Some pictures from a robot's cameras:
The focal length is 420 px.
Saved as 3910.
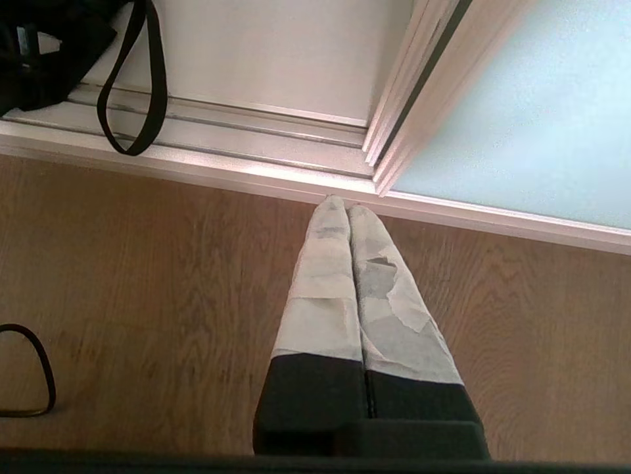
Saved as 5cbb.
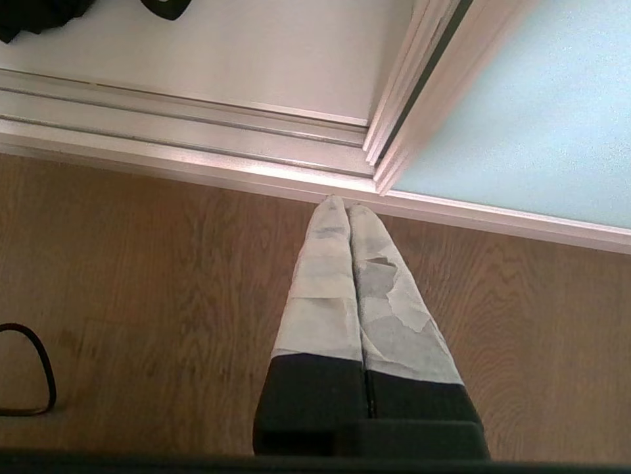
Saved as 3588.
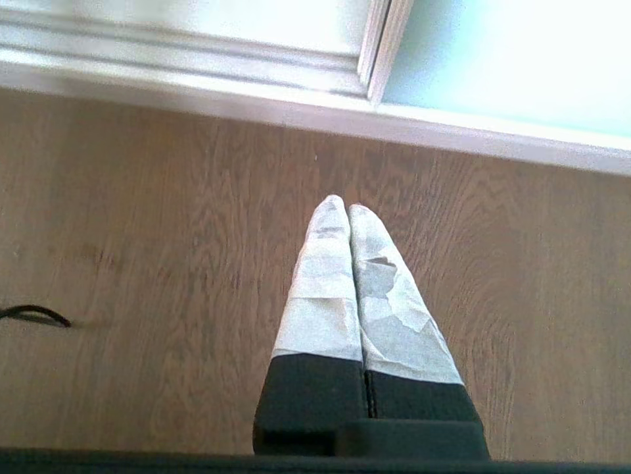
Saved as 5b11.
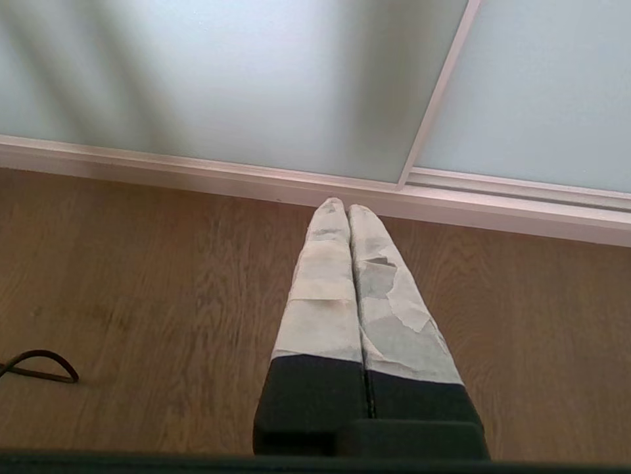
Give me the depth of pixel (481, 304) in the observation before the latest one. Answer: Approximately 68.2 cm.
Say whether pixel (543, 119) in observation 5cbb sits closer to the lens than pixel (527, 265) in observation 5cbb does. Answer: Yes.
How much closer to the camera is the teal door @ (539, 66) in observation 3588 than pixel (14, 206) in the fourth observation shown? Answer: 26.7 cm.
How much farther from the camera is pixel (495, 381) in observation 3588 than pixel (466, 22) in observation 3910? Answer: 40.6 cm.
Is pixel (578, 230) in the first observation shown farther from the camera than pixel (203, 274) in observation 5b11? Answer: No.
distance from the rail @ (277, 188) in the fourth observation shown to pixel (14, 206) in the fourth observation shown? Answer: Approximately 51.2 cm.
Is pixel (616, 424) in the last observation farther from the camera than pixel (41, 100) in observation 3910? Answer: Yes.
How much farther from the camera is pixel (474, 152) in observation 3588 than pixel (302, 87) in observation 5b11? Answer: 16.6 cm.
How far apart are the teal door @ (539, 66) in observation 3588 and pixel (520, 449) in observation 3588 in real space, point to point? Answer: Approximately 54.6 cm.
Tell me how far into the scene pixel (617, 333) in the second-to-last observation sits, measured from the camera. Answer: Approximately 68.0 cm.
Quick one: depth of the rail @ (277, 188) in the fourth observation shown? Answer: Approximately 80.2 cm.
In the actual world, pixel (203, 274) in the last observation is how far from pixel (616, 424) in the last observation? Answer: Approximately 74.7 cm.
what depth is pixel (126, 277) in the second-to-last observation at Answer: Approximately 65.0 cm.
